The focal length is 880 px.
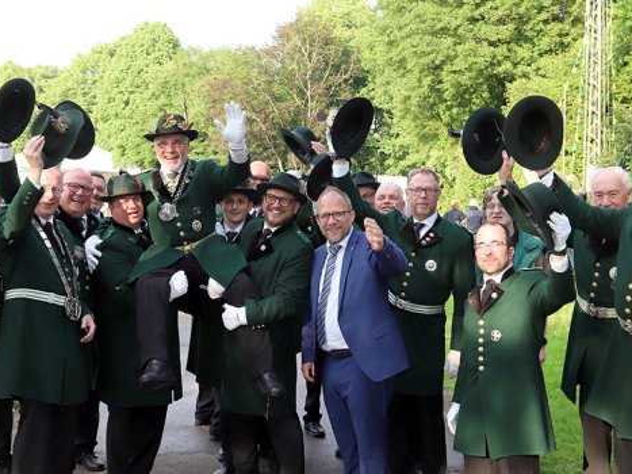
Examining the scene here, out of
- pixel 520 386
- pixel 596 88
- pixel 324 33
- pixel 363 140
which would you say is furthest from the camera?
pixel 324 33

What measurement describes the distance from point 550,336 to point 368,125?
22.3ft

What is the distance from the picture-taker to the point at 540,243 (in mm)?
6848

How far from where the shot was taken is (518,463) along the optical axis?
5.04 m

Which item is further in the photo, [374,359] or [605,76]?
[605,76]

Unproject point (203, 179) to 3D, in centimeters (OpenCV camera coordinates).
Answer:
(-80, -41, 628)

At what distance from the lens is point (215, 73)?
53.6 meters

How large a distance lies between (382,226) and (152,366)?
2035 mm

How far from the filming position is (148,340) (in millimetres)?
5635

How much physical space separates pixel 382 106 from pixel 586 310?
38071 millimetres

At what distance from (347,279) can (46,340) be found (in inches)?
75.1

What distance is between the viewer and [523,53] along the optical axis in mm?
33637

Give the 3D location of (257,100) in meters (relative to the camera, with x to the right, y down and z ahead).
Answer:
(-3.10, -7.23, 46.93)

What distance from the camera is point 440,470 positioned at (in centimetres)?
637

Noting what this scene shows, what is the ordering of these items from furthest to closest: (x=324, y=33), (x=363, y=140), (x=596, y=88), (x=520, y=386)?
1. (x=324, y=33)
2. (x=596, y=88)
3. (x=363, y=140)
4. (x=520, y=386)

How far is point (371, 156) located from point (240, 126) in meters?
45.6

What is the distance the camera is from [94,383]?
18.8 feet

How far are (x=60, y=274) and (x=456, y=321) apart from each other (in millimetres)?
2797

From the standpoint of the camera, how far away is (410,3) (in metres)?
37.2

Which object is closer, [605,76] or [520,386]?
[520,386]

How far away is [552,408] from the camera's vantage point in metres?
8.54

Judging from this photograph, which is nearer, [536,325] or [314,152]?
[536,325]

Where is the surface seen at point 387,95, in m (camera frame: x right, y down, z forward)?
(3.42, -6.74, 42.17)
